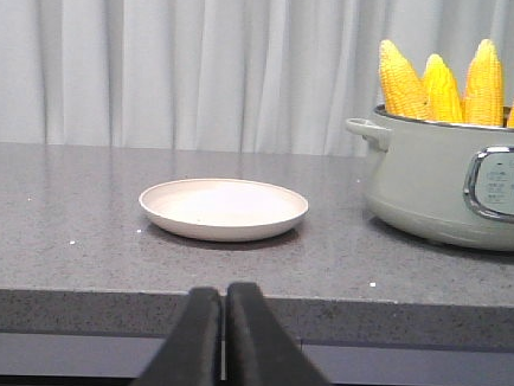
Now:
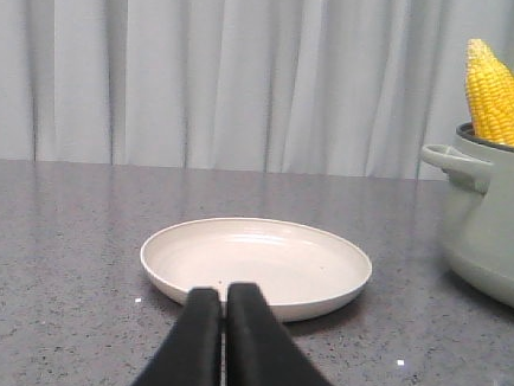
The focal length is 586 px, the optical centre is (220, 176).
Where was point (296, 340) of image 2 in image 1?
[250, 251]
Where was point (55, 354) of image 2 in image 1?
[83, 258]
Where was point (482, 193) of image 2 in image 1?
[385, 151]
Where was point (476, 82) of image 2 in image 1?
[385, 72]
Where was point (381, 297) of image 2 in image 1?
[316, 229]
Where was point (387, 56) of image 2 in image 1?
[340, 54]
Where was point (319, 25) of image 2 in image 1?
[282, 29]
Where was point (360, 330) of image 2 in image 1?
[296, 246]
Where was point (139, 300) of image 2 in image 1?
[139, 231]
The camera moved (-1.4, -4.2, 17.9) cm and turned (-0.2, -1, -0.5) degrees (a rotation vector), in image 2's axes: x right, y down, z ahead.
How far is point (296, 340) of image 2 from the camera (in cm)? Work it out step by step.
Same point in image 1: (250, 251)
Lens distortion: small
With the camera's turn undone = (250, 251) rotated by (0.2, 1, 0.5) degrees = (260, 249)
Parallax in y = 249 − 340 = -91 px
Pixels from centre = 249 − 176 = 73 px
Depth = (focal length × move down − pixels from centre × move ahead) ÷ parallax = (586 × (-4.2) − 73 × 17.9) ÷ (-91) = (-2461.2 − 1306.7) ÷ (-91) = -3767.9 ÷ (-91) = 41.4 cm
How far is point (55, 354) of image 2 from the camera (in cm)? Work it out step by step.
Same point in image 1: (83, 258)
Lens distortion: small
With the camera's turn undone = (83, 258) rotated by (0.2, 1, 0.5) degrees = (93, 254)
Parallax in y = 254 − 354 = -100 px
Pixels from centre = 254 − 176 = 78 px
Depth = (focal length × move down − pixels from centre × move ahead) ÷ parallax = (586 × (-4.2) − 78 × 17.9) ÷ (-100) = (-2461.2 − 1396.2) ÷ (-100) = -3857.4 ÷ (-100) = 38.6 cm
